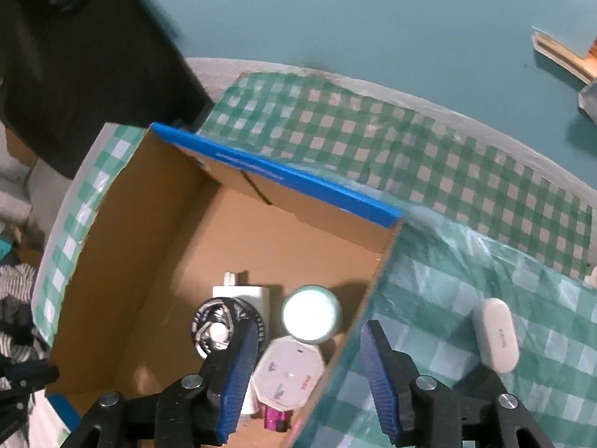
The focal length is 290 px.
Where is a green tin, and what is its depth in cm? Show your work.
Location: (311, 313)
Edges: (281, 314), (341, 314)
Size in the image = 341 − 281 = 60 px
Physical size ≈ 4.4 cm
Depth = focal length × physical size / size in the image = 290 × 4.4 / 60 = 21.3 cm
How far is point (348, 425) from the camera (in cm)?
23.9
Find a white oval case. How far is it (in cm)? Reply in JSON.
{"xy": [497, 334], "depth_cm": 21.0}
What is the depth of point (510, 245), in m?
0.565
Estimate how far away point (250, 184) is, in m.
0.244
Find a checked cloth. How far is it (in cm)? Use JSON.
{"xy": [460, 178], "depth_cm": 60.5}
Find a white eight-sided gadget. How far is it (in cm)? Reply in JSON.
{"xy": [290, 374], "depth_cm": 22.8}
